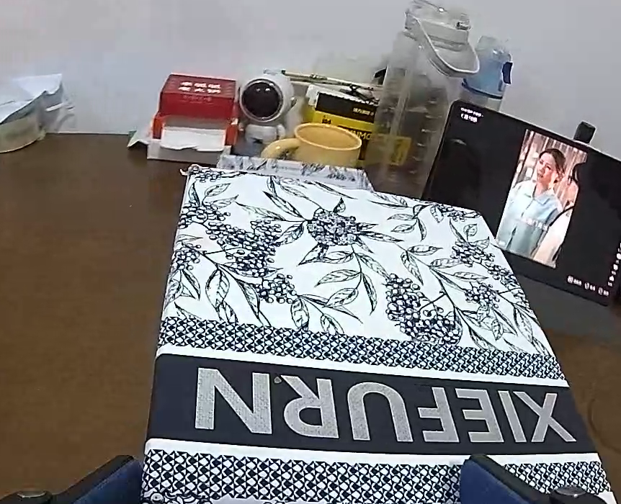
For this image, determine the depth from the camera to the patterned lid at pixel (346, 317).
15.8 centimeters

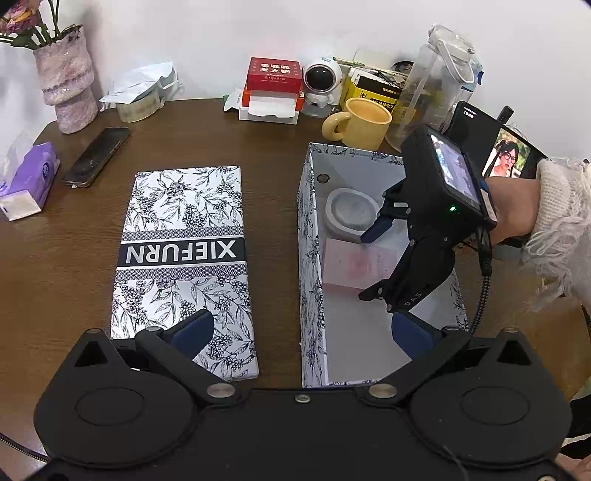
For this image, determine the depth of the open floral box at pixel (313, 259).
25.6 centimeters

